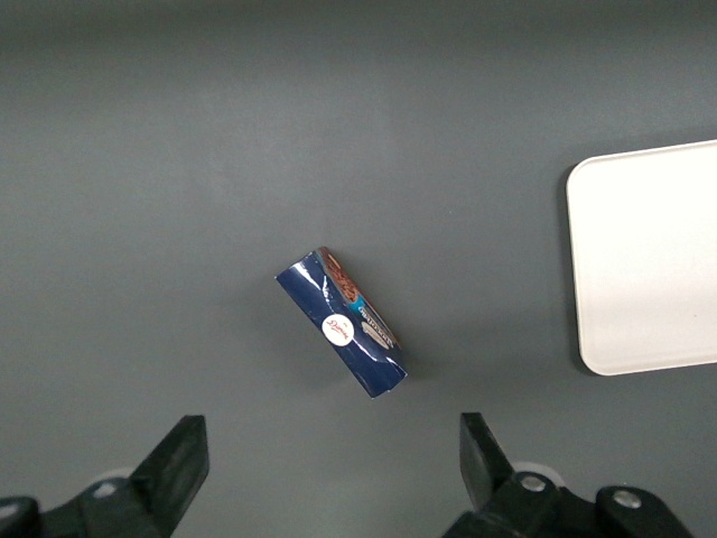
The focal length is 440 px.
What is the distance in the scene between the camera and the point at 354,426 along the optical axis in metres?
0.52

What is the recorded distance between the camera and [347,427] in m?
0.52

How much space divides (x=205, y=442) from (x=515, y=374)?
434 mm

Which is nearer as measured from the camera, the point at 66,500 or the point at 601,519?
the point at 601,519

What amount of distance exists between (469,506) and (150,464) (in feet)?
1.72

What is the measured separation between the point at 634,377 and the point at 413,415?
0.27 m

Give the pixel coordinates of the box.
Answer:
(345, 323)

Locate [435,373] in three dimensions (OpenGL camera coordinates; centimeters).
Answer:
(8.6, -11.6, -50.9)

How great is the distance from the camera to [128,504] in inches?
3.88

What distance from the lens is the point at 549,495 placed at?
9.8 centimetres

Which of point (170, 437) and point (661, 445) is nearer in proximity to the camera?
point (170, 437)

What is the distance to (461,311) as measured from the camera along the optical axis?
1.621ft

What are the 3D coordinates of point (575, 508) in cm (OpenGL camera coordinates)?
(5.0, -5.4, -10.0)

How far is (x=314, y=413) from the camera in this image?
0.52m

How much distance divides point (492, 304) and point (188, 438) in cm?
41.3

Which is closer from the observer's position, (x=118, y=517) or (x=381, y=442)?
(x=118, y=517)

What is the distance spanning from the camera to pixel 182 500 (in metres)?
0.13

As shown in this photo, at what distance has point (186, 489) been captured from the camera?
13.3cm
